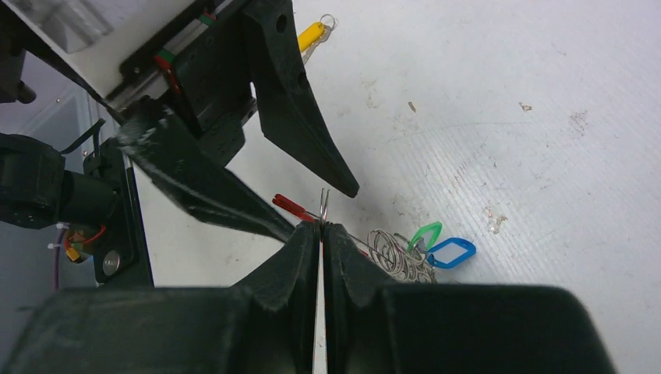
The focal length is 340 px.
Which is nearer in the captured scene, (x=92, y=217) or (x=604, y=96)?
(x=604, y=96)

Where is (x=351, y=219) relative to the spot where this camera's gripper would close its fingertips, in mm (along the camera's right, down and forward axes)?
(24, 12, 160)

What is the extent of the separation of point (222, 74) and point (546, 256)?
244 millimetres

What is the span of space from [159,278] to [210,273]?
77 millimetres

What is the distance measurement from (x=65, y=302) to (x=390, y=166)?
0.945 ft

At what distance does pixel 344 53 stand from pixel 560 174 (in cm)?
23.4

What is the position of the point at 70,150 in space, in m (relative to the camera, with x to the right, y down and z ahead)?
(-0.370, -0.051, 0.481)

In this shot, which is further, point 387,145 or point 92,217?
point 92,217

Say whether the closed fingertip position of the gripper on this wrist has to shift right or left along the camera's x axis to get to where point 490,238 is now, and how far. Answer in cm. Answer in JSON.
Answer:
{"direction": "right", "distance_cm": 12.8}

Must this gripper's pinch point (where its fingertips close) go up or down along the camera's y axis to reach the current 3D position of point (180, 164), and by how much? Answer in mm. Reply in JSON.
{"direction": "up", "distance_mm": 27}

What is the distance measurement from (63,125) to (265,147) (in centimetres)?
43.0

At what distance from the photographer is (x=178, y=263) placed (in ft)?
1.258

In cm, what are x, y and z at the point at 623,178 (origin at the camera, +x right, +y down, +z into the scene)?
(20.6, -0.6, 23.3)

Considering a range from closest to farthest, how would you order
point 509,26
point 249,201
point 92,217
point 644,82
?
point 249,201
point 644,82
point 509,26
point 92,217

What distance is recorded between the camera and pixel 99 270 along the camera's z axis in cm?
42.6

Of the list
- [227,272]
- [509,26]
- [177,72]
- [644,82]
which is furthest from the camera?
[227,272]

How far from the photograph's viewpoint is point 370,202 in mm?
306

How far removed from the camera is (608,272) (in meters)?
0.223

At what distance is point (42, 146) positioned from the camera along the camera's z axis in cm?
36.2

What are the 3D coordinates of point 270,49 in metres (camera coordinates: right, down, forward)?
(-0.026, -0.061, 0.149)

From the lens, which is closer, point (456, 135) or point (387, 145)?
point (456, 135)

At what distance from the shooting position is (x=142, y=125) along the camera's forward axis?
12.1 cm

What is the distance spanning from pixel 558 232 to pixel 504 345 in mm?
260

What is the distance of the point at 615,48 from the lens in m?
0.255

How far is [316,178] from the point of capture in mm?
335

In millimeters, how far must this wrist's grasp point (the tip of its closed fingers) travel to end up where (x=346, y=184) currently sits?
64

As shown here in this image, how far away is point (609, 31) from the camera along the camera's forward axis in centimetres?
26.0
